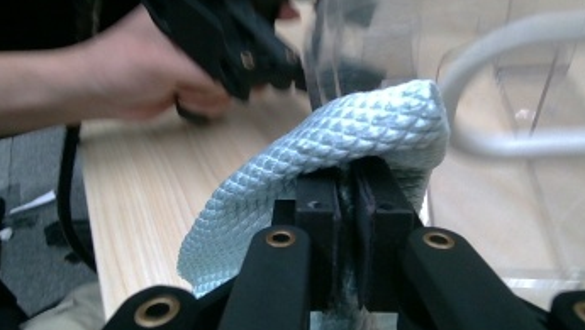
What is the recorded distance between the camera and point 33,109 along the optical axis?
23.9cm

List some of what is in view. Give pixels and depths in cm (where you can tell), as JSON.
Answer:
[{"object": "clear wall", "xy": [534, 77]}, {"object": "cloth", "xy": [350, 134], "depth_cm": 8.6}]

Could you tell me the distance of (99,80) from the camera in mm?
218

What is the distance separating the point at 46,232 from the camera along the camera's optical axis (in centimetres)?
104.5

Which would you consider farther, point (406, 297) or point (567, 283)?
point (567, 283)

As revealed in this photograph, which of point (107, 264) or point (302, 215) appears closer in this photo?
point (302, 215)

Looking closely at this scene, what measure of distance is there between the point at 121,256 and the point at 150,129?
112 millimetres

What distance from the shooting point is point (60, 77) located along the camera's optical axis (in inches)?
8.90

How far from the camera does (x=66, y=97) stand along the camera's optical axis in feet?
0.759

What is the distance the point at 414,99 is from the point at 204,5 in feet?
0.398

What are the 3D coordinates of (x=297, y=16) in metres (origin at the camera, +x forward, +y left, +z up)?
(0.229, -0.003, 0.094)

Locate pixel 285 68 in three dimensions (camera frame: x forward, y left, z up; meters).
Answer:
(0.162, 0.003, 0.043)

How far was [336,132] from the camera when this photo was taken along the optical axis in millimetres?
86

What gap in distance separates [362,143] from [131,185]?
8.50 inches

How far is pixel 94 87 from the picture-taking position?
8.75 inches

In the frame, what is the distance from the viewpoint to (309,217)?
7.5 cm

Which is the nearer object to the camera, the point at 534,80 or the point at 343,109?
the point at 343,109

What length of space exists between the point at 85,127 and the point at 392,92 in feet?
0.990
